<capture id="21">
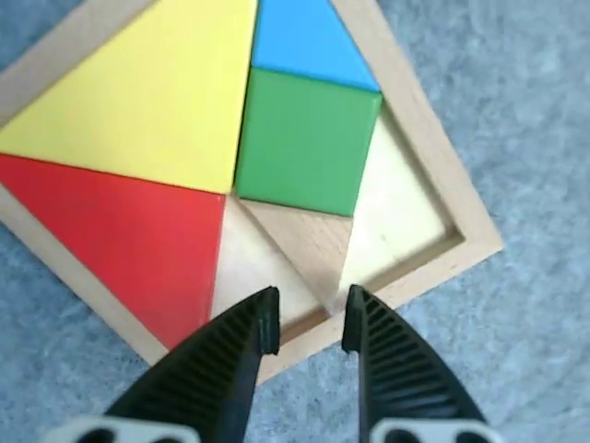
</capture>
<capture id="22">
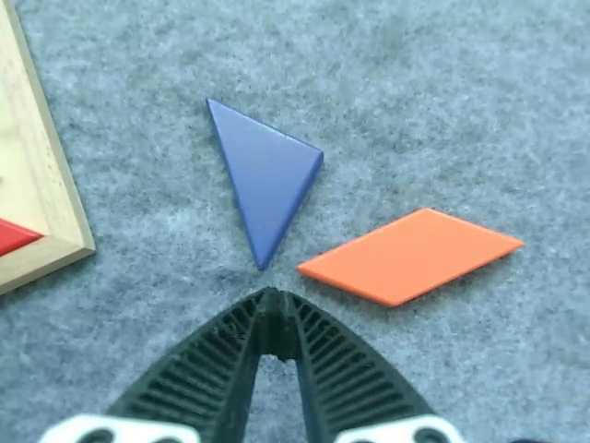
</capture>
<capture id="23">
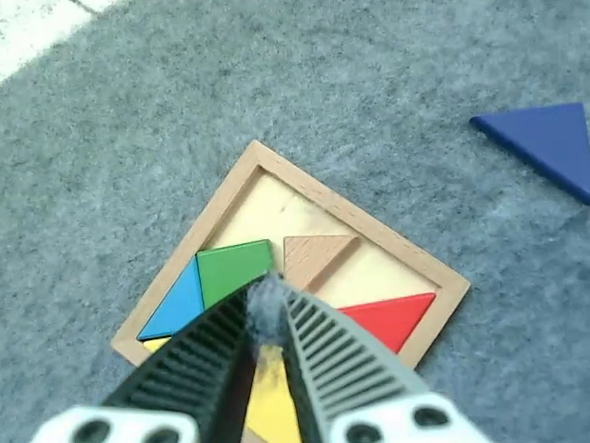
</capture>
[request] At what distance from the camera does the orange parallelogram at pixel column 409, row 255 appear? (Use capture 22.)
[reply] 13.5 centimetres.
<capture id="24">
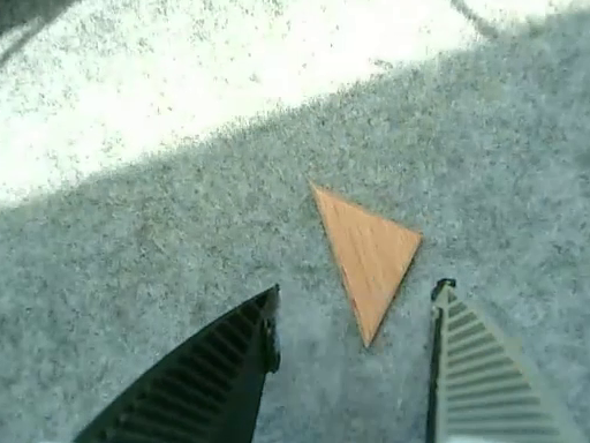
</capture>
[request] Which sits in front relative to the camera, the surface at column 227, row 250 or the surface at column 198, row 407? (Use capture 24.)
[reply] The surface at column 198, row 407.
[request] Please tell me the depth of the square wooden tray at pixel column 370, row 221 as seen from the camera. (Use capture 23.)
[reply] 19.9 centimetres.
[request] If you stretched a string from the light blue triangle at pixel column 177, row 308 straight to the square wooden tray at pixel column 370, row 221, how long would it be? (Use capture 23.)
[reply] 9.9 centimetres.
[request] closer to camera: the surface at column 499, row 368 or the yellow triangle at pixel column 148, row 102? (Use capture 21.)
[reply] The yellow triangle at pixel column 148, row 102.
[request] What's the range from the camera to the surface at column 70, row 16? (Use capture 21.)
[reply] 10.5 centimetres.
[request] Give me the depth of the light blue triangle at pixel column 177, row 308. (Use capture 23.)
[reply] 20.2 centimetres.
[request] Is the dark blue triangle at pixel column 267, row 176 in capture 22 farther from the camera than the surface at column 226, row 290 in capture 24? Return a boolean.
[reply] False
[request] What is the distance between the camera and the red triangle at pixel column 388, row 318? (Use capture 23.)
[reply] 18.9 centimetres.
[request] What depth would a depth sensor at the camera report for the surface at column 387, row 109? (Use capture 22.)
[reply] 15.5 centimetres.
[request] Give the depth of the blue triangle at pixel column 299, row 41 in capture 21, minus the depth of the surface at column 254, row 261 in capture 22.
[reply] -3.6 centimetres.
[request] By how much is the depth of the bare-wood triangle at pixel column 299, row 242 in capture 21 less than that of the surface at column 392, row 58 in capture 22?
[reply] 2.8 centimetres.
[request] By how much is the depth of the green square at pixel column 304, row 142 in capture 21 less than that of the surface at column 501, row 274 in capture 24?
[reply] 3.3 centimetres.
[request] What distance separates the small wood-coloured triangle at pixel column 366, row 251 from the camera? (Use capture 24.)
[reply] 15.3 centimetres.
